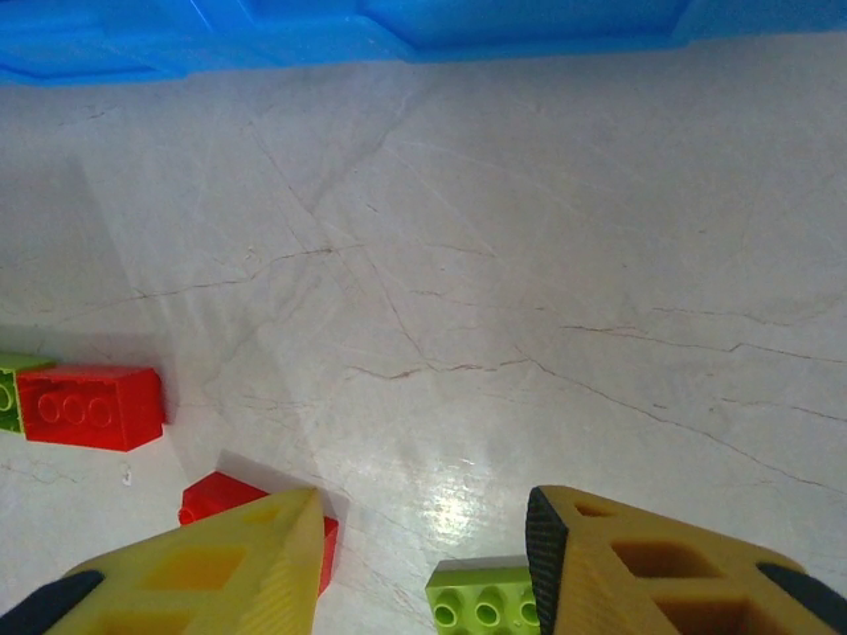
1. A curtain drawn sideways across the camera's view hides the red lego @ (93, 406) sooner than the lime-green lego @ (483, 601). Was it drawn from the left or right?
Left.
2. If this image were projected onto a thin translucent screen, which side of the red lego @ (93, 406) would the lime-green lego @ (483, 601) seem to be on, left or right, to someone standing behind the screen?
Left.
